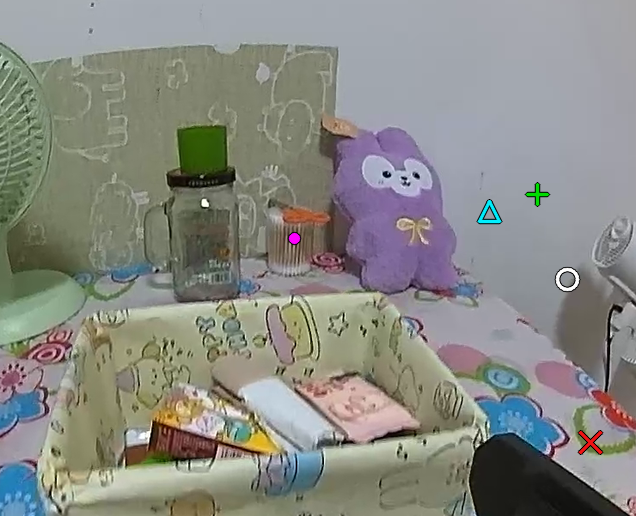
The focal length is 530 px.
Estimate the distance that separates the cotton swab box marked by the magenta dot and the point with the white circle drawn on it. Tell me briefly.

Estimated: 52.7 centimeters.

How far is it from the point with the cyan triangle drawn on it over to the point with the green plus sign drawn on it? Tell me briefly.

9.5 centimeters or so.

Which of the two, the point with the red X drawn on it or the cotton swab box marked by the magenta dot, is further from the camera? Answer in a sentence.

The cotton swab box marked by the magenta dot sits farther back.

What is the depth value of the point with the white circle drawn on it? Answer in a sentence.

The camera is 86.4 centimeters from the point with the white circle drawn on it.

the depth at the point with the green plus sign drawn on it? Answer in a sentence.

It's roughly 79.2 centimeters from the lens.

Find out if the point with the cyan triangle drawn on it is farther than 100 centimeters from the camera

no

